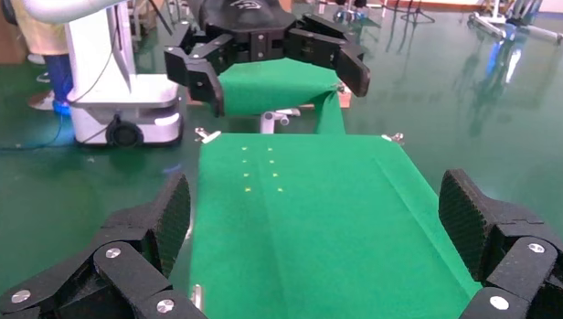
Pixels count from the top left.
quick q: point (x=7, y=218) farther from cam than point (x=114, y=55)? Answer in JSON.
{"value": false}
How far is point (x=7, y=218) away from point (x=408, y=102)? Report lengths in metres. Answer in JSON.
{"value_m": 2.31}
Along the viewing direction, how far away is point (x=408, y=102)? Report lengths in metres. Answer in JSON.
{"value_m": 2.68}
